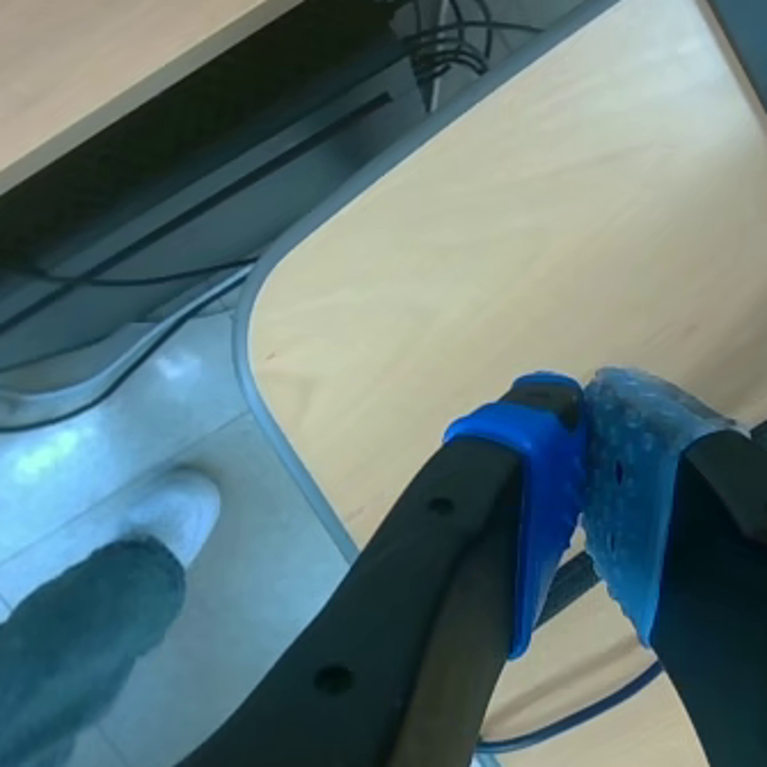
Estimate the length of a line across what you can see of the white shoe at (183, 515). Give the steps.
Physical span ≈ 9.6 cm
Opposite edges: (140, 496), (211, 528)
Apparent span = sqrt((211 - 140)^2 + (528 - 496)^2) = 78 px
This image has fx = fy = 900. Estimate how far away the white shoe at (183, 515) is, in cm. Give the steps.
Distance = focal length * physical span / apparent span = 900 * 9.6 / 78 = 110.8 cm
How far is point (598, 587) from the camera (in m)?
0.386
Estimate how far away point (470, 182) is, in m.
0.358
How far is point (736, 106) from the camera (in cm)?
36.0
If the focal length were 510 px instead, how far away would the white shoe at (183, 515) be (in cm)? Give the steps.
Distance = focal length * physical span / apparent span = 510 * 9.6 / 78 = 62.8 cm
